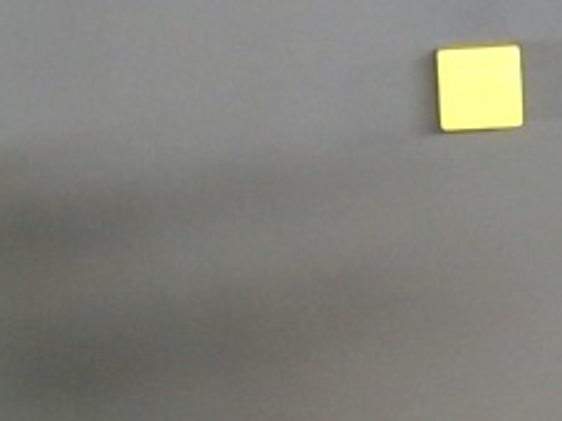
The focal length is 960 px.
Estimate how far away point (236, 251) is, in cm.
64.7
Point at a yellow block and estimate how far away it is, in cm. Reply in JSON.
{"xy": [476, 80], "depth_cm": 60.0}
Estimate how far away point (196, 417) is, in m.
0.662
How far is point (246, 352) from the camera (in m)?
0.656
